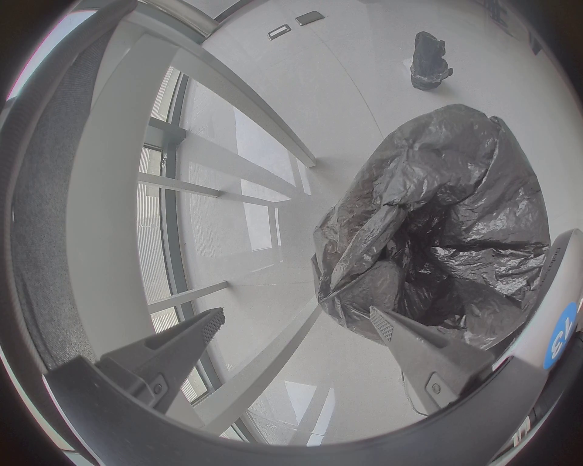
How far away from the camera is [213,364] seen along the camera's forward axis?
611 millimetres

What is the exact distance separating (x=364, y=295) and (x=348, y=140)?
368mm

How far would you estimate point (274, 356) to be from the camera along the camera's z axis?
5.96 inches

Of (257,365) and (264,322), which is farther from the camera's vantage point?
(264,322)

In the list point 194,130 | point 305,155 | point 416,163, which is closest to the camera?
point 416,163

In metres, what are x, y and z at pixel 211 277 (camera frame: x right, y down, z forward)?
(-0.310, 0.170, 0.560)

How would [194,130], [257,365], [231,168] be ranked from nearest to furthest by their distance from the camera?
1. [257,365]
2. [231,168]
3. [194,130]

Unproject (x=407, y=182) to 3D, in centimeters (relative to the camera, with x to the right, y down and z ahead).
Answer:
(7.7, -3.4, 8.7)

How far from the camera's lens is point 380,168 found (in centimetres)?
10.7

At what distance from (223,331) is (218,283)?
0.236 meters

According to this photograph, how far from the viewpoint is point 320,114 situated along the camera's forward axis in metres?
0.366

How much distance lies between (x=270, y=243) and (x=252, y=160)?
0.271 metres

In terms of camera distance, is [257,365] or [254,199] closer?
[257,365]

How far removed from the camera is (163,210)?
24.85 inches

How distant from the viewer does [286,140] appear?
0.258 m

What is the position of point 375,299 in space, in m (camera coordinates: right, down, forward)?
(0.067, 0.052, 0.110)

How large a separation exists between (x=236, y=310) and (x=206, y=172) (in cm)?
55.4

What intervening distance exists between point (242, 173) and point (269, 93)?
12.28 inches

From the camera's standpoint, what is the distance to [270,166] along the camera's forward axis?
0.438m

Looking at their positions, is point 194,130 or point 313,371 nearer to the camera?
point 313,371

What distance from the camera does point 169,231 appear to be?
2.063ft

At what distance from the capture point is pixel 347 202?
0.123 meters

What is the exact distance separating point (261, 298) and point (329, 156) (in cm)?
44.6
